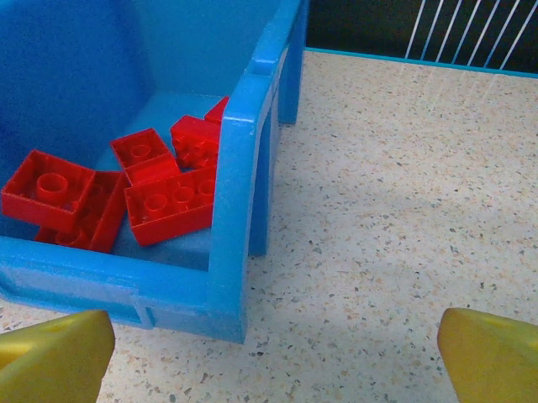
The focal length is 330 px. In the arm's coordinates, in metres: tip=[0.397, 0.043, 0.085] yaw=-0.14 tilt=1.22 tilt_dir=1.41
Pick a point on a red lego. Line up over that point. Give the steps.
Red lego: pixel (47, 191)
Spot straight below the gripper: (269, 396)
Gap right in the image ≈ -0.113 m
Gap up in the image ≈ 0.081 m
Image right, in the arm's axes = (cos(yaw), sin(yaw)) = (cos(-0.14), sin(-0.14)) = (0.990, -0.140)
Image up, in the arm's axes = (-sin(yaw), cos(yaw)) = (0.140, 0.990)
Move = gap right × image right + gap up × image up = -0.113 × (0.990, -0.140) + 0.081 × (0.140, 0.990) = (-0.101, 0.096) m
New position = tip + move = (0.397, 0.043) + (-0.101, 0.096) = (0.296, 0.139) m
Length of the move = √((-0.101)² + 0.096²) = 0.139 m
Lined up to begin with (within 0.02 m)? 0.139 ≥ 0.02, so no
